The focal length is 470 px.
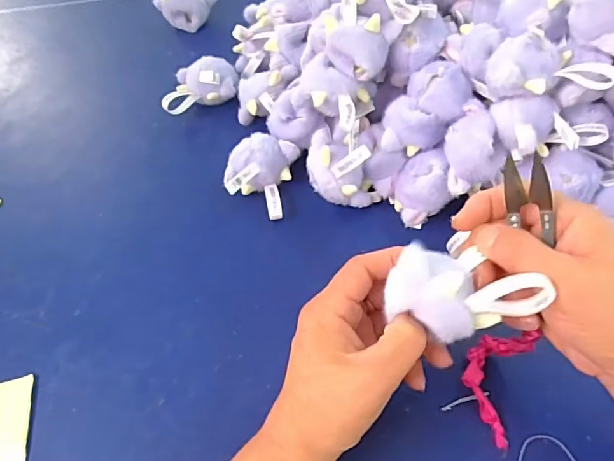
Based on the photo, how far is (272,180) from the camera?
0.45 meters

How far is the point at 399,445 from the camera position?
31.6 centimetres

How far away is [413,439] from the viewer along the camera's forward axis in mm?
319

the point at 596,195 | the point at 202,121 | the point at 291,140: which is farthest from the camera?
the point at 202,121

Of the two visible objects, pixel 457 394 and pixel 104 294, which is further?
pixel 104 294

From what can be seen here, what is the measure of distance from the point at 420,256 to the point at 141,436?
0.24 m

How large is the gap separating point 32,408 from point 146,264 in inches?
5.37

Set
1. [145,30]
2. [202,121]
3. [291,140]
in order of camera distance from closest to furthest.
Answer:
1. [291,140]
2. [202,121]
3. [145,30]

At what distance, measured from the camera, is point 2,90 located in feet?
1.88

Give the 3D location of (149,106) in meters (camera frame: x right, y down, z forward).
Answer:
(-0.180, -0.142, 0.543)

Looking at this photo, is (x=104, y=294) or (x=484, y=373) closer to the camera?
(x=484, y=373)

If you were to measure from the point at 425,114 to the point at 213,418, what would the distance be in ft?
0.96

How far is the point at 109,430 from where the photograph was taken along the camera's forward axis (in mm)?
341

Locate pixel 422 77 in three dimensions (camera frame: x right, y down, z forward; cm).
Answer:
(9.7, -12.9, 40.2)

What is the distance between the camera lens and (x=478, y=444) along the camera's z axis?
316mm

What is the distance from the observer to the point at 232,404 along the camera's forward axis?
1.134 ft

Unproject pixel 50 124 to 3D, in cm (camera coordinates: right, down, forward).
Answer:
(-29.5, -12.2, 54.6)

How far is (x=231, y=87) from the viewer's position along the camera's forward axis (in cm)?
51.2

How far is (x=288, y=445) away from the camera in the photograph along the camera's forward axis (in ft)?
0.88

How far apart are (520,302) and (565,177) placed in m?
0.18

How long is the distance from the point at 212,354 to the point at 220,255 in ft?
0.30

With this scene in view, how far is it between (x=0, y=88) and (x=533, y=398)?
65.1cm

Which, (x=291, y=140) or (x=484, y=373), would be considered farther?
(x=291, y=140)
